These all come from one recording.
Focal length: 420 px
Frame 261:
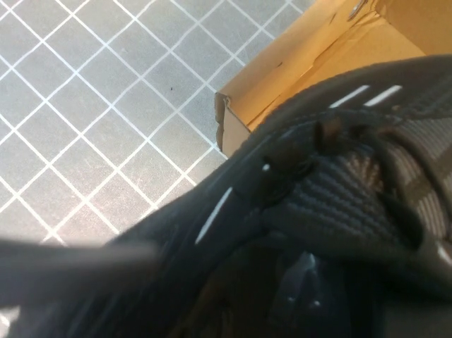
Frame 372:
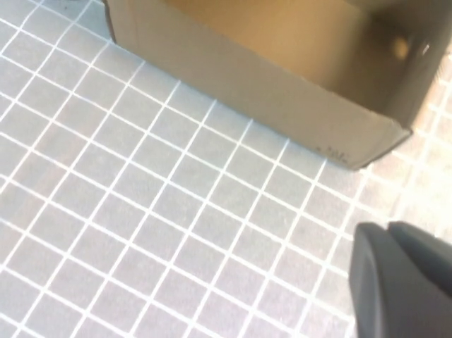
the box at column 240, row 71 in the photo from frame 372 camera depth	16.1 in
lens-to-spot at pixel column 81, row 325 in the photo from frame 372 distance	16.3 in
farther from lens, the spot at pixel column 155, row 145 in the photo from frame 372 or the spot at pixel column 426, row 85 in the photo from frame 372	The spot at pixel column 155, row 145 in the photo from frame 372
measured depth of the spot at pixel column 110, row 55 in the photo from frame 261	16.3 in
